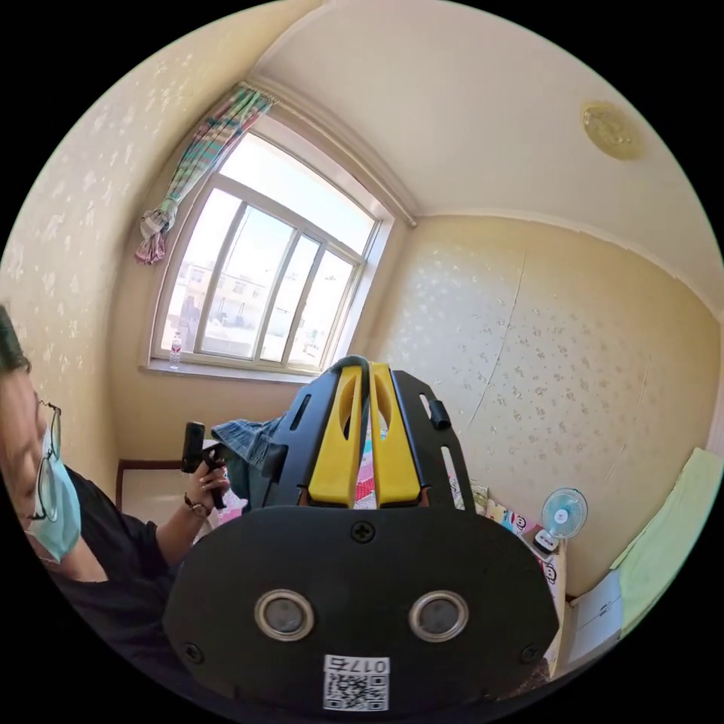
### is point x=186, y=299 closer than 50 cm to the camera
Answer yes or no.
no

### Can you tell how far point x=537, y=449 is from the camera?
I'd estimate 1.217 m.

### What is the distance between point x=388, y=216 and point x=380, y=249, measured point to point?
Best guess: 0.419 m.

